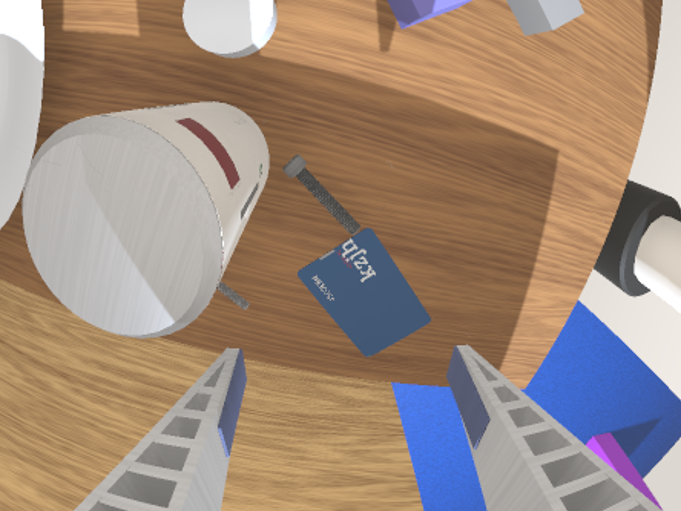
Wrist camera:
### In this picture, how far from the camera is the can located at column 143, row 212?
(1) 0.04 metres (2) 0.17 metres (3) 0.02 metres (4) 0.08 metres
4

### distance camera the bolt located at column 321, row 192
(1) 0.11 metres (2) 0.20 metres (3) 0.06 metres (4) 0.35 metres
2

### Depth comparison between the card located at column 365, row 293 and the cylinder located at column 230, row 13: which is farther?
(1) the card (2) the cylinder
1

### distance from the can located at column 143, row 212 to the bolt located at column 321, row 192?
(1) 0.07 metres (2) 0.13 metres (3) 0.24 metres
2

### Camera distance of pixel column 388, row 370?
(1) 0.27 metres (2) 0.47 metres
1

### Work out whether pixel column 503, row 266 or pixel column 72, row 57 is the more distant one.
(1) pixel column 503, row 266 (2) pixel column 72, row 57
1

